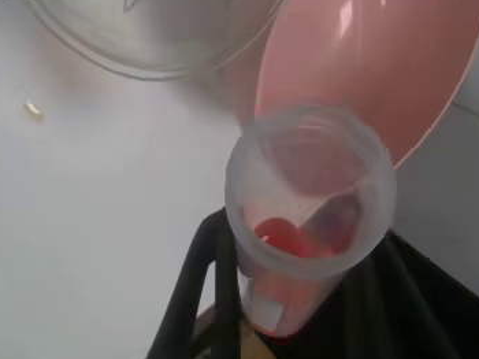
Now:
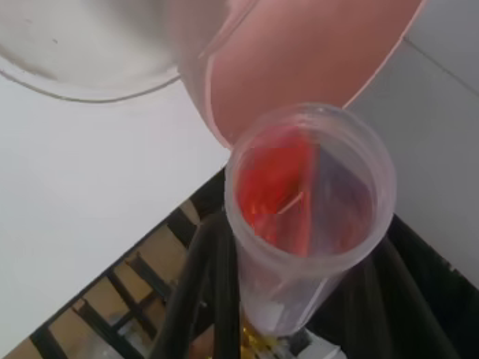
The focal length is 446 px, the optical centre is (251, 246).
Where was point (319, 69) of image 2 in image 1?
[377, 124]
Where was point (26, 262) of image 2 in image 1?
[98, 318]
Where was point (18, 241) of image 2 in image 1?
[91, 295]
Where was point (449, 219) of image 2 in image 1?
out of view
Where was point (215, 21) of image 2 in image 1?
[260, 54]
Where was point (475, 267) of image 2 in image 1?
out of view
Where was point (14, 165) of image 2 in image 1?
[91, 215]
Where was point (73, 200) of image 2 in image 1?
[143, 257]
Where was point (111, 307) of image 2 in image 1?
out of view
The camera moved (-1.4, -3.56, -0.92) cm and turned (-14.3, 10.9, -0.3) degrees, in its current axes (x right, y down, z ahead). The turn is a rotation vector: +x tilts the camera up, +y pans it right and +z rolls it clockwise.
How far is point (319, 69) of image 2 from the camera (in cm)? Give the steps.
Match in image 1: (377, 124)
Lens distortion: small
Without the rotation = (377, 124) rotated by (14.3, -10.9, 0.3) degrees = (298, 0)
Parallax in y = 0 - 69 = -69 px
Pixels from centre = 0 - 246 = -246 px
Depth = (focal length * move down - pixels from centre * move ahead) / parallax = (446 * (-3.56) - (-246) * (-0.92)) / (-69) = (-1587.76 - 226.32) / (-69) = -1814.08 / (-69) = 26.3 cm
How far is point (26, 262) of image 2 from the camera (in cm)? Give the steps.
Match in image 1: (98, 318)
Lens distortion: small
Without the rotation = (98, 318) rotated by (14.3, -10.9, 0.3) degrees = (-3, 206)
Parallax in y = 206 - 262 = -56 px
Pixels from centre = 206 - 246 = -40 px
Depth = (focal length * move down - pixels from centre * move ahead) / parallax = (446 * (-3.56) - (-40) * (-0.92)) / (-56) = (-1587.76 - 36.8) / (-56) = -1624.56 / (-56) = 29.0 cm
